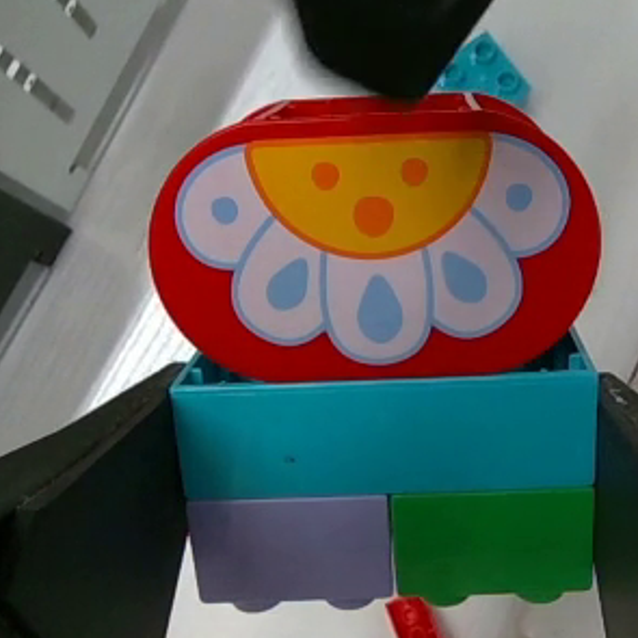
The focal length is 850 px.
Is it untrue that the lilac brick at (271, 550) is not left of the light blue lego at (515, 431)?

yes

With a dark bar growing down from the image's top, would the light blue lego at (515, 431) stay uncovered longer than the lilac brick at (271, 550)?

no

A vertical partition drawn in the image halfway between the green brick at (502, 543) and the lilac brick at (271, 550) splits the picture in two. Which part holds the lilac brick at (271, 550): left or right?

left

